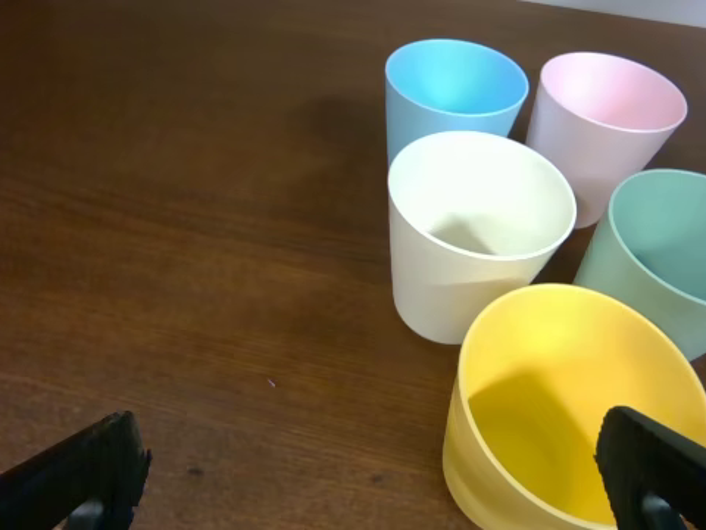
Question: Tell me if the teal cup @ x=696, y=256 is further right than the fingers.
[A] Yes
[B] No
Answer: A

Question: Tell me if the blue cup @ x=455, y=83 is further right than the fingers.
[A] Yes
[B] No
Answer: A

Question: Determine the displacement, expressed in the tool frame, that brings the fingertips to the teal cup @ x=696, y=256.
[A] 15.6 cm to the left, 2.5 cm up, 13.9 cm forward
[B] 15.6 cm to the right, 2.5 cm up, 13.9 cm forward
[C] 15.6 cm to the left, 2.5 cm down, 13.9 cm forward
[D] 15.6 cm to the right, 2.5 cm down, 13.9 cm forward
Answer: D

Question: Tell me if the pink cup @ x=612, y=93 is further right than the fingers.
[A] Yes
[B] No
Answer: A

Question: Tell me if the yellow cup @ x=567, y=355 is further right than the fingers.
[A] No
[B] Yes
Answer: B

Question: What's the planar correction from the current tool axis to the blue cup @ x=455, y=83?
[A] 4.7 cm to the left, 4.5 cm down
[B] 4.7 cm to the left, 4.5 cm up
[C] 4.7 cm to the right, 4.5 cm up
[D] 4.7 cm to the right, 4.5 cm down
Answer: C

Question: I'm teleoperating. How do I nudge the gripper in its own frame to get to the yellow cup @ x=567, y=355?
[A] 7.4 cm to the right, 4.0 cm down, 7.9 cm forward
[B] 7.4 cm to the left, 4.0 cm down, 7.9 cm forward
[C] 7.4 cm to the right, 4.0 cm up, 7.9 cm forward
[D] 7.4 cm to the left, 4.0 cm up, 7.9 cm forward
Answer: A

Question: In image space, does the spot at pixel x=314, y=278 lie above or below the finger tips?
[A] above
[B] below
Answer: A

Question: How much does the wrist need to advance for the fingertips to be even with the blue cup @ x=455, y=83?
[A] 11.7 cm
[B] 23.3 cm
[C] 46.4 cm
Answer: B

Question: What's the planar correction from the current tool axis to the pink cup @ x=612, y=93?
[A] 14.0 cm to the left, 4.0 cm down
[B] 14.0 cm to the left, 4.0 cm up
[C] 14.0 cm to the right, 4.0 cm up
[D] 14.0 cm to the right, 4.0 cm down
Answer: C

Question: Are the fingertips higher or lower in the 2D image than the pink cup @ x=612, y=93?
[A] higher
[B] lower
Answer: B

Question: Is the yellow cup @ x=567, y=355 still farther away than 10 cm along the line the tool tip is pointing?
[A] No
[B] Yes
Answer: A

